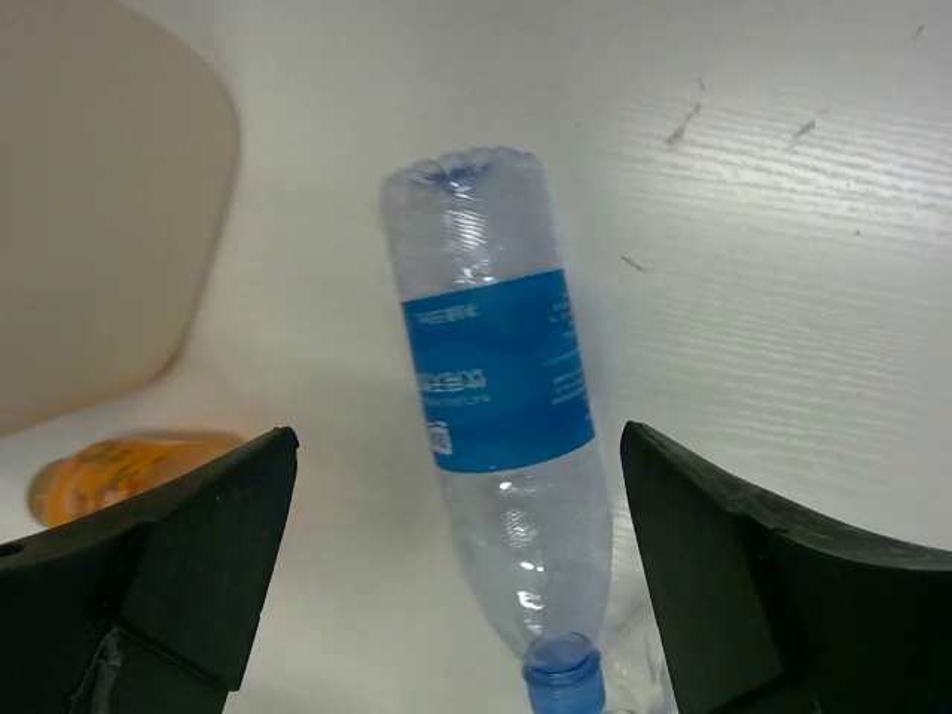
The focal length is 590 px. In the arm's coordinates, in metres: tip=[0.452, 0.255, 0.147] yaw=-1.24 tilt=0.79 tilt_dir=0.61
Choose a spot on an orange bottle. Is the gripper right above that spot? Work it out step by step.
Orange bottle: pixel (113, 469)
Where the gripper would land: (507, 399)
Error right in the picture ~ -0.183 m
Error up in the picture ~ -0.040 m
Picture right, in the arm's axes = (cos(yaw), sin(yaw)) = (cos(-1.24), sin(-1.24)) = (0.325, -0.946)
Picture up, in the arm's axes = (-sin(yaw), cos(yaw)) = (0.946, 0.325)
Move = error right * picture right + error up * picture up = -0.183 * (0.325, -0.946) + (-0.040) * (0.946, 0.325) = (-0.097, 0.160) m
New position = tip + move = (0.452, 0.255) + (-0.097, 0.160) = (0.355, 0.415) m
Distance to move = sqrt((-0.097)**2 + 0.160**2) = 0.187 m
Lined up (within 0.02 m)? 0.187 >= 0.02, so no
